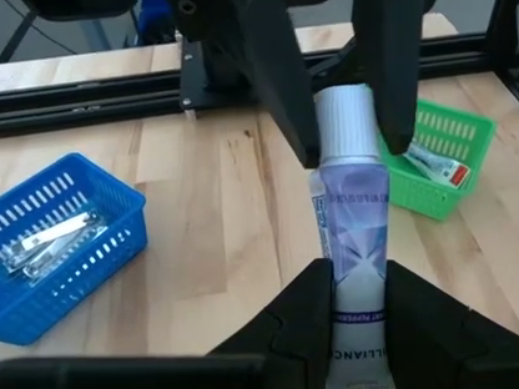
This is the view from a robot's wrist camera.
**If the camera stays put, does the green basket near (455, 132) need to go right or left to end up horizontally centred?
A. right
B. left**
B

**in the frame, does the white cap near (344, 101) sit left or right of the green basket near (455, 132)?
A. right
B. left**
B

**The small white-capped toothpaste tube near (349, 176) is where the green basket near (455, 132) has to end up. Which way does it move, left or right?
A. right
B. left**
B

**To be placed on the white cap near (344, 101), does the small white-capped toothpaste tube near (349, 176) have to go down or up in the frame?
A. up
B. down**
A

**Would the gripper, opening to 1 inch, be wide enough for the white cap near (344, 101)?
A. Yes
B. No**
A

